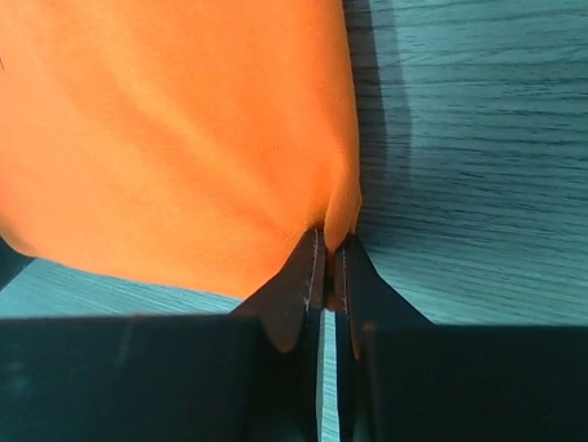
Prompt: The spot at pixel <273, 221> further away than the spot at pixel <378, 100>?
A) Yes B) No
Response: A

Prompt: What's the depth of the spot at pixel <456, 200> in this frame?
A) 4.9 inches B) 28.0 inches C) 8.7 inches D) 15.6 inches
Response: A

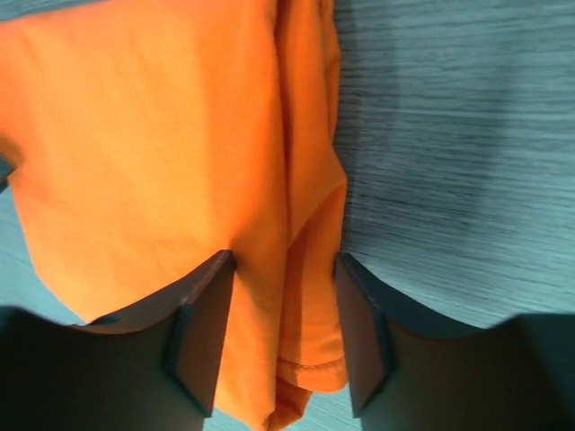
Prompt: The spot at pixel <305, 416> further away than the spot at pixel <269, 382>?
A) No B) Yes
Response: B

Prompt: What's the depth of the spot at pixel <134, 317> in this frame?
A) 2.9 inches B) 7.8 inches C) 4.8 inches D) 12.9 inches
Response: A

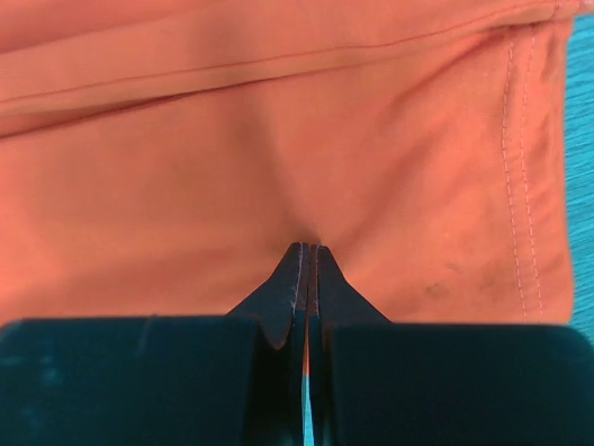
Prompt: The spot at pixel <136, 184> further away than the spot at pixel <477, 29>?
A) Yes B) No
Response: A

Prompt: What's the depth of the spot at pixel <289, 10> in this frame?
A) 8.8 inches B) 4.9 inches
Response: B

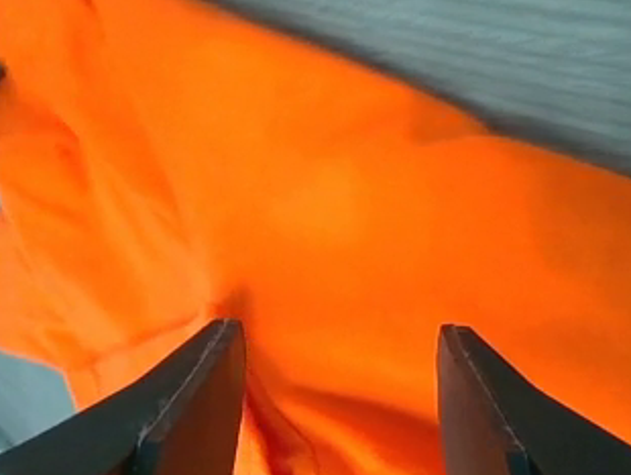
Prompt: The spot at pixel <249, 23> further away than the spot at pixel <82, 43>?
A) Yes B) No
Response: B

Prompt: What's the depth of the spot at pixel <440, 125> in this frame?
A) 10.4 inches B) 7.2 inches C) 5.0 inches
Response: B

